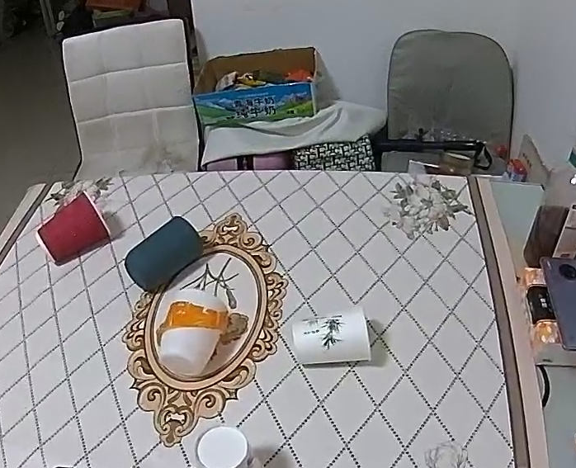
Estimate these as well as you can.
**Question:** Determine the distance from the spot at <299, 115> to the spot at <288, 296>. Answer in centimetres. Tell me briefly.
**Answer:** From the spot at <299, 115> to the spot at <288, 296> it is 86.6 centimetres.

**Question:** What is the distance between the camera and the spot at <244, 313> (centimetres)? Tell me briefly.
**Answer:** From the viewpoint of this photo, the spot at <244, 313> is 72.5 centimetres away.

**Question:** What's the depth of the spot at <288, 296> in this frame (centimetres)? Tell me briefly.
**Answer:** From the viewpoint of this photo, the spot at <288, 296> is 74.5 centimetres away.

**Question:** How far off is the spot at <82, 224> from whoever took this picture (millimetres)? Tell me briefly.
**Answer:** Seen from the camera, the spot at <82, 224> lies at a depth of 825 millimetres.

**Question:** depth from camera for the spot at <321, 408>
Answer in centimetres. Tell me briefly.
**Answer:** The spot at <321, 408> lies at roughly 60.6 centimetres from the camera.

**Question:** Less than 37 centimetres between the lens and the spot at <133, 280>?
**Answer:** no

